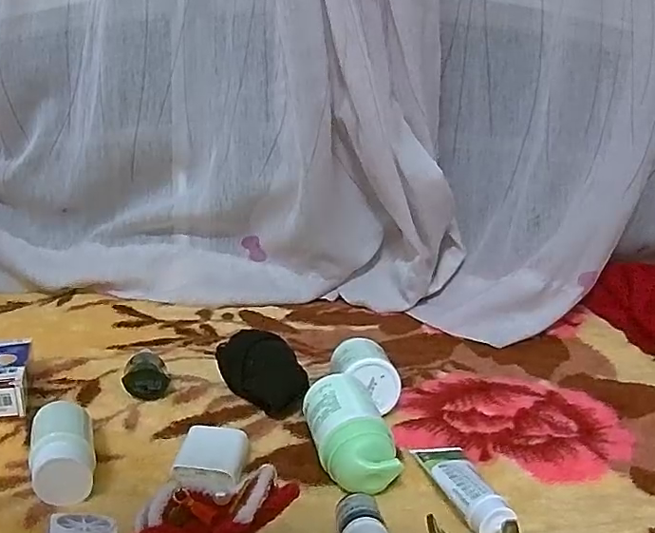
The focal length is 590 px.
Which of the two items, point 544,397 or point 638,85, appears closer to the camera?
point 544,397

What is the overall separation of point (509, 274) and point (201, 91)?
407mm

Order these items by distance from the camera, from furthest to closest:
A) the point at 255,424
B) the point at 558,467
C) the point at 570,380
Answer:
the point at 570,380, the point at 255,424, the point at 558,467

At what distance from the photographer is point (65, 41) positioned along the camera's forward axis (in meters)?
0.67

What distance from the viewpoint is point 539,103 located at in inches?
25.93

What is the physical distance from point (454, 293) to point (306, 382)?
0.967 ft

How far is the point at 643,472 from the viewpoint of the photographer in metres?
0.35

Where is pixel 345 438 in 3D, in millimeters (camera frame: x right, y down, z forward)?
(11, 100, 334)

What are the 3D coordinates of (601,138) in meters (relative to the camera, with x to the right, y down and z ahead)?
(0.315, -0.160, 0.614)

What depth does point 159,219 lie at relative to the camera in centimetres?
70.9

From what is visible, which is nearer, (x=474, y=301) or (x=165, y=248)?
(x=474, y=301)

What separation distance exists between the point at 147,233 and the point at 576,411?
1.759 ft

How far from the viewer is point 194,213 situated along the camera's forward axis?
2.298ft

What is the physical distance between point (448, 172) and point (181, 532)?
58.4 centimetres

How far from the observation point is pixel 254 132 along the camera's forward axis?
67.1cm

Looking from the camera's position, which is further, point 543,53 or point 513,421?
point 543,53

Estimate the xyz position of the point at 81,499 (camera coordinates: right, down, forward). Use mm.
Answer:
(-139, 128, 289)

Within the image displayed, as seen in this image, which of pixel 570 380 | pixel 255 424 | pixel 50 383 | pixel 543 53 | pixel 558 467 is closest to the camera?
pixel 558 467

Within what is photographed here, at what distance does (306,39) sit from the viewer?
617 millimetres

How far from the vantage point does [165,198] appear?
709mm

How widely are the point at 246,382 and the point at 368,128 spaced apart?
1.049 feet

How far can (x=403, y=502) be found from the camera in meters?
0.32

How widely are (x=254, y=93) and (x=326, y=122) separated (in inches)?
3.73
